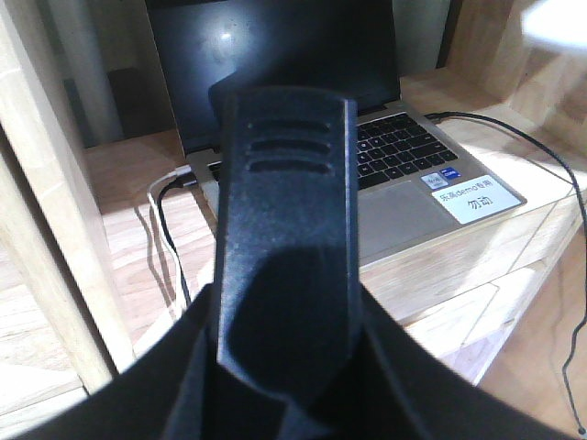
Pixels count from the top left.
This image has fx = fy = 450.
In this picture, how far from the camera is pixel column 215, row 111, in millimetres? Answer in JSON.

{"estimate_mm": 522}

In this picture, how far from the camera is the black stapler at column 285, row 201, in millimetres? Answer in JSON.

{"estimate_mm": 98}

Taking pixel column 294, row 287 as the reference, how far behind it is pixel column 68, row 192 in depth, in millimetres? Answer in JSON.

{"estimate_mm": 156}

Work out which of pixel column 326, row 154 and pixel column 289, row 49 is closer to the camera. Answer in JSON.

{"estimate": "pixel column 326, row 154"}

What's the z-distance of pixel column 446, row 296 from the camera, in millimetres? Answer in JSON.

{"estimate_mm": 555}

